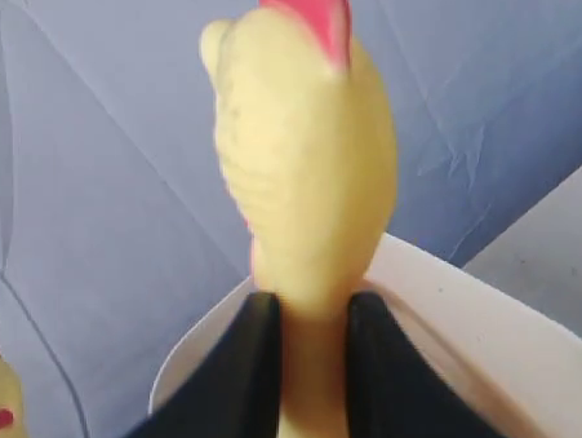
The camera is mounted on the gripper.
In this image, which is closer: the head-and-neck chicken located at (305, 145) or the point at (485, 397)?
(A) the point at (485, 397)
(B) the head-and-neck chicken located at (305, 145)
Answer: (B) the head-and-neck chicken located at (305, 145)
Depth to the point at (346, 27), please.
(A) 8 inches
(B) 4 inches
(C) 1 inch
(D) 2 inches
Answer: (B) 4 inches
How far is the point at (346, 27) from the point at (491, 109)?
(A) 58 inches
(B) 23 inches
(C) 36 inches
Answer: (B) 23 inches
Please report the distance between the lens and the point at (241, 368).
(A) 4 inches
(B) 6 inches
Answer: (A) 4 inches
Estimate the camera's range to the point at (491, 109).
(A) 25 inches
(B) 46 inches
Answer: (A) 25 inches
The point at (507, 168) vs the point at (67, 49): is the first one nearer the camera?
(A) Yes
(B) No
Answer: (B) No
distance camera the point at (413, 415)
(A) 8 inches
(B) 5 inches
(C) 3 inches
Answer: (C) 3 inches
